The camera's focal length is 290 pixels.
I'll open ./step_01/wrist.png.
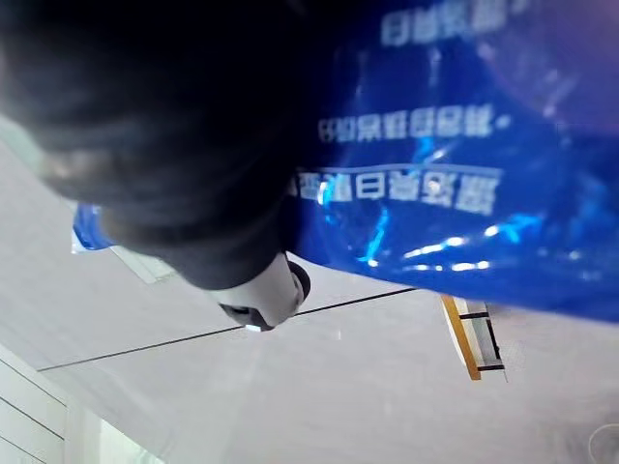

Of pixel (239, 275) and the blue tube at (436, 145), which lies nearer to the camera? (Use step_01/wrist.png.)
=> The blue tube at (436, 145)
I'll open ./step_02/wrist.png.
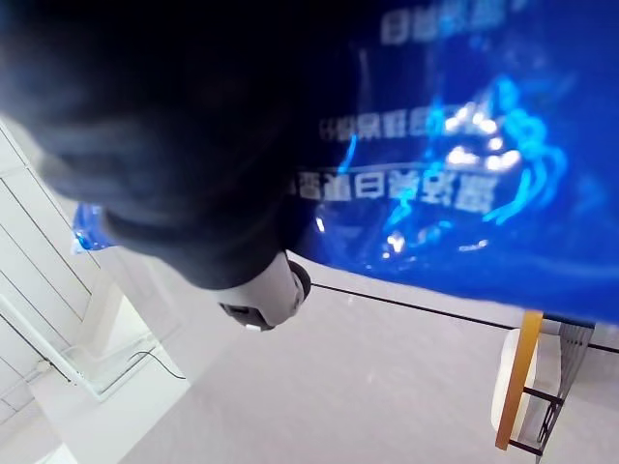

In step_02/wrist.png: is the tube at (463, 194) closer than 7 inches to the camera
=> Yes
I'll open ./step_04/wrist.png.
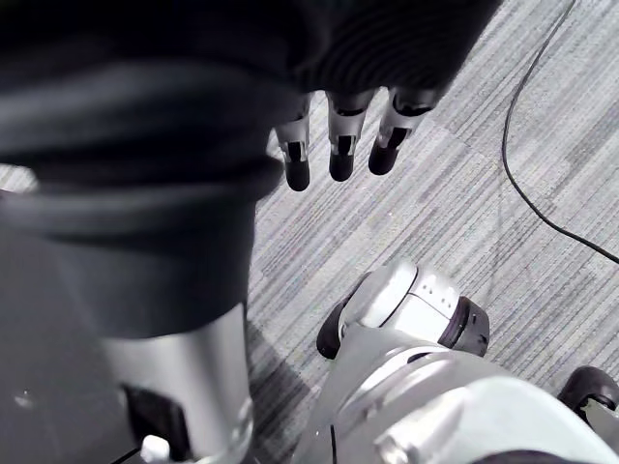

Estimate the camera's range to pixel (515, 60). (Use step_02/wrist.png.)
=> Roughly 3.0 inches
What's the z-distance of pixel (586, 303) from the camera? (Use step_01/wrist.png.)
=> Roughly 2.4 inches
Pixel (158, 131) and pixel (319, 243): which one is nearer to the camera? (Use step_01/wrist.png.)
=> Pixel (158, 131)
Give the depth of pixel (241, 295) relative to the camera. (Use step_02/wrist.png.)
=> Roughly 4.3 inches
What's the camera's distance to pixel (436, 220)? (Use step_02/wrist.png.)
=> Roughly 4.1 inches
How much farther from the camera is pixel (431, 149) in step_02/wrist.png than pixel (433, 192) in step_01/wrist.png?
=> 1.1 inches
